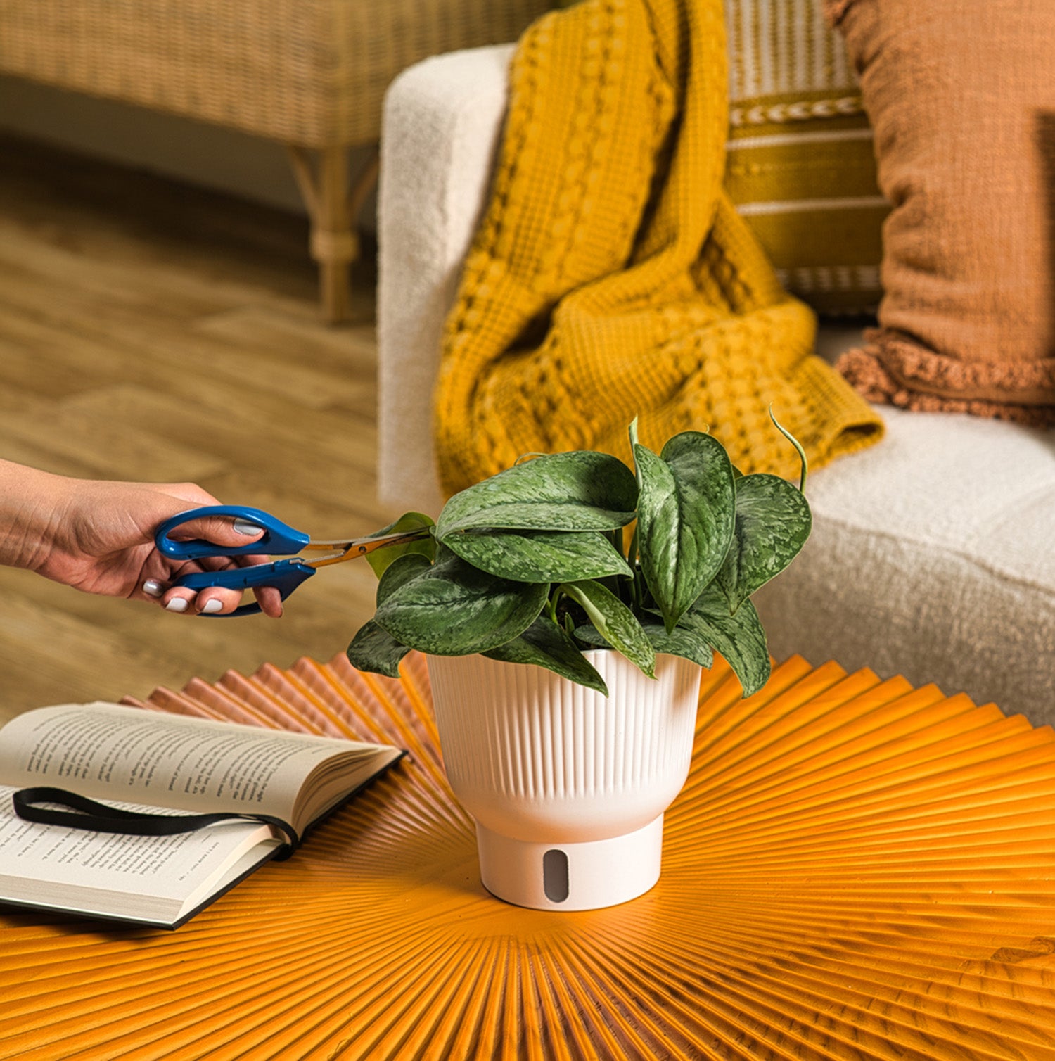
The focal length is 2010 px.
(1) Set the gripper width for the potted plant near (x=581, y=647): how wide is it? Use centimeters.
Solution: Close to 28.0 centimeters.
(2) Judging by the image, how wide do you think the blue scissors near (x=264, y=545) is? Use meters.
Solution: 0.064 meters or so.
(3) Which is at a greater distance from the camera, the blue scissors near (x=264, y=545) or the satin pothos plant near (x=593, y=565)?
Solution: Probably the blue scissors.
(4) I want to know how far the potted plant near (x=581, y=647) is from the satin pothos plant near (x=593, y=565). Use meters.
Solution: Close to 0.067 meters.
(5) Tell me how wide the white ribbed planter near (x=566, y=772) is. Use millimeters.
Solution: It's about 160 millimeters across.
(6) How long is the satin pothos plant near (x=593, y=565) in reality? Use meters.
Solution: Looks like 0.247 meters.
